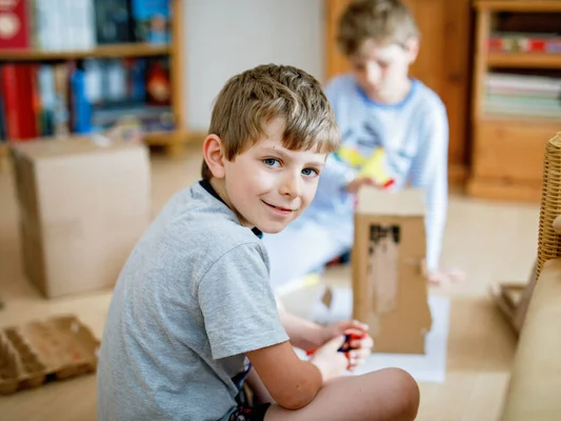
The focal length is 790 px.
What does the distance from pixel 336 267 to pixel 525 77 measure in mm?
1126

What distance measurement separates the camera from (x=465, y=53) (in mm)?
2974

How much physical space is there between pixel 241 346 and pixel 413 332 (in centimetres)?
74

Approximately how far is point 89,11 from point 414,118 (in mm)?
1633

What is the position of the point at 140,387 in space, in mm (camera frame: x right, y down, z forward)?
(-187, 236, 1047)

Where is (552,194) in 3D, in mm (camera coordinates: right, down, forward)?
(396, -24, 1148)

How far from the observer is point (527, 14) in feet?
9.51

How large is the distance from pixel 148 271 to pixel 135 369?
0.13 meters

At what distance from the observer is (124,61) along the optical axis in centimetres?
330

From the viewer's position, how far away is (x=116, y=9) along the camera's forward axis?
127 inches

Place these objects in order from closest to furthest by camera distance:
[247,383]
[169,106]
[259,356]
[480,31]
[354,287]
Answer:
1. [259,356]
2. [247,383]
3. [354,287]
4. [480,31]
5. [169,106]

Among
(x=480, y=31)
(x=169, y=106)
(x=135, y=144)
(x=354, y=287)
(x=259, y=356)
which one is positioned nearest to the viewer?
(x=259, y=356)

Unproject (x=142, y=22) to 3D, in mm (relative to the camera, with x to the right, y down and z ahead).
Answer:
(-571, -778, 3250)

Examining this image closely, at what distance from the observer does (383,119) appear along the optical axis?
205 cm

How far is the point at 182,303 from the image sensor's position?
1027 mm

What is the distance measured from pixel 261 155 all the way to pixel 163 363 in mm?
307

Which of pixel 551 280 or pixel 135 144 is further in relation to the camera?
pixel 135 144

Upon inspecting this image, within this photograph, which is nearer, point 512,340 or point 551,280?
point 551,280

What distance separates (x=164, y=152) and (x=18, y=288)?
4.83ft

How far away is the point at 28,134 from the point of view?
310 centimetres

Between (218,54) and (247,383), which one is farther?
(218,54)

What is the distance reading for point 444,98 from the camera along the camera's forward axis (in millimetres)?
3020

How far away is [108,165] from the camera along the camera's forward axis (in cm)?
196
